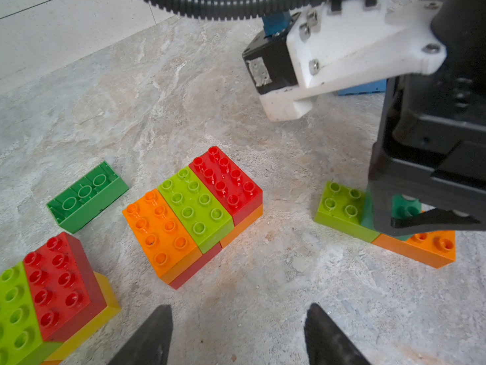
The estimate for the length of the orange brick at pixel (169, 246) is 64 millimeters.
The straight-line distance between the dark green lego brick at pixel (81, 202) and the orange brick at pixel (169, 246) is 120 millimeters.
The distance between the camera and the orange brick at pixel (169, 246) comes out to 156 millimeters.
